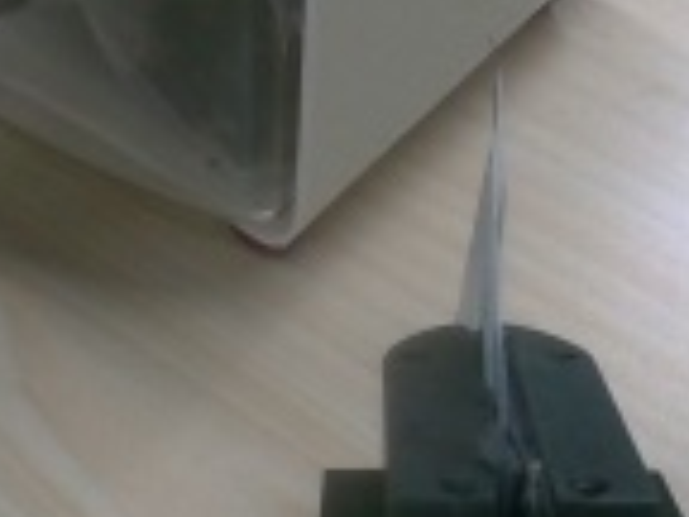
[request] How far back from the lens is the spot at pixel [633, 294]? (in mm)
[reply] 223 mm
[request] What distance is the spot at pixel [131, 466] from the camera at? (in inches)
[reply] 7.3 in
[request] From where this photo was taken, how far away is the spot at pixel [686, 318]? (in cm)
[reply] 21.9 cm
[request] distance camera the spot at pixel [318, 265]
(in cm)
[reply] 22.2 cm
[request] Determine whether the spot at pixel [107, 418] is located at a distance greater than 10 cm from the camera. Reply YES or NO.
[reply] YES
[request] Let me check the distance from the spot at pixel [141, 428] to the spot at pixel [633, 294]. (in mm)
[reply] 107 mm
